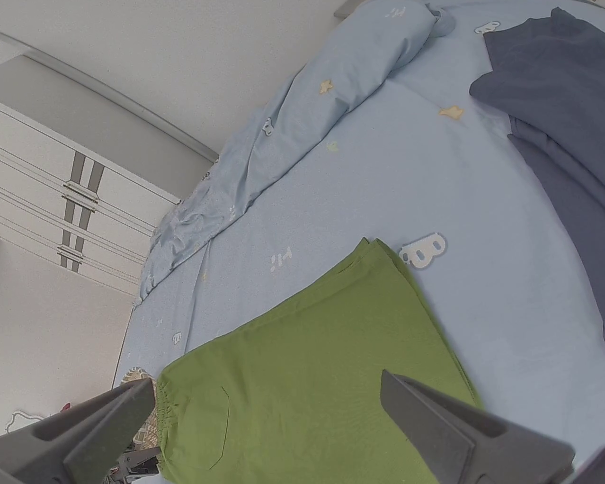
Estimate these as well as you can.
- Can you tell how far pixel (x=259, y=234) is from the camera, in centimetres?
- 50.6 cm
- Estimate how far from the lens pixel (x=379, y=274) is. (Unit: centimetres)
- 26.5 cm
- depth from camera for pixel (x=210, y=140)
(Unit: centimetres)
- 154.9 cm
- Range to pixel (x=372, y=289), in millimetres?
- 262 mm
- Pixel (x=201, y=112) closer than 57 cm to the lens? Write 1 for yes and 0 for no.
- 0
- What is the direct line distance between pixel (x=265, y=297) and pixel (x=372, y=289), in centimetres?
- 19.2 cm
